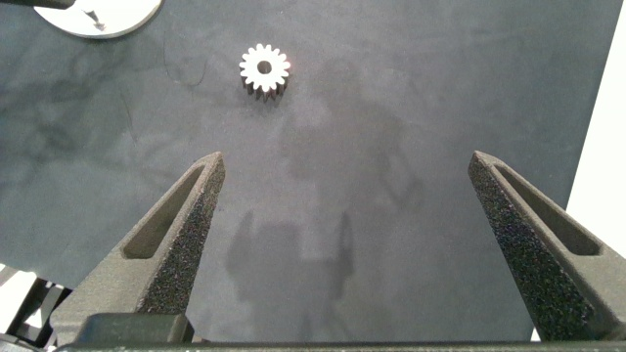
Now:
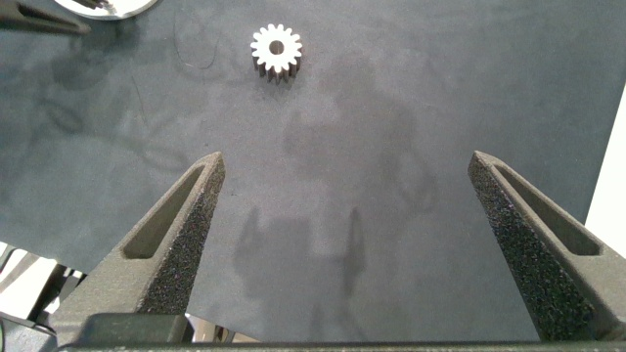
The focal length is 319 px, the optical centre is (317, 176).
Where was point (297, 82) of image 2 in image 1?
[284, 100]
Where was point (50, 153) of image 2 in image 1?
[37, 168]
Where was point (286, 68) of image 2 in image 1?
[273, 88]
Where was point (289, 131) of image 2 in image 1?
[276, 148]
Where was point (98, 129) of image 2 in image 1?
[86, 145]
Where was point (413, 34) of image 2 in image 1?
[396, 55]
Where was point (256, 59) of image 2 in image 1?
[245, 78]
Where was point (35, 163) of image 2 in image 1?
[22, 179]
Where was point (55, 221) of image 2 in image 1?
[41, 237]
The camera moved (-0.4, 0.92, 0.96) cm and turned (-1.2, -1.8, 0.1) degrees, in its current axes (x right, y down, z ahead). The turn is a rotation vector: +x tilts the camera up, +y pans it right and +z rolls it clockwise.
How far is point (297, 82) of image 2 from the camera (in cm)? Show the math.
Match in image 1: (284, 100)
Lens distortion: small
Without the rotation = (284, 100) rotated by (1.2, 1.8, -0.1) degrees = (294, 93)
Parallax in y = 93 - 82 = 11 px
Pixels from centre = 93 - 176 = -83 px
Depth = (focal length * move down - pixels from centre * move ahead) / parallax = (319 * 0.92 - (-83) * 0.96) / 11 = (293.48 - (-79.68)) / 11 = 373.16 / 11 = 33.9 cm
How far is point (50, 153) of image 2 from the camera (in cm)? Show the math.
Match in image 1: (37, 168)
Lens distortion: small
Without the rotation = (37, 168) rotated by (1.2, 1.8, -0.1) degrees = (54, 162)
Parallax in y = 162 - 153 = 9 px, too small to triangulate
Depth by eye: about 30.8 cm
